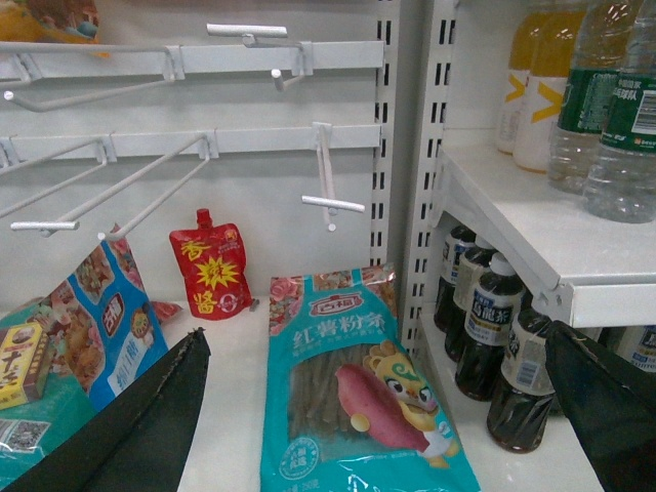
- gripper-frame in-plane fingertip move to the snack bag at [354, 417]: 1 cm to the right, then 28 cm down
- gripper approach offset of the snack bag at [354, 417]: 20 cm
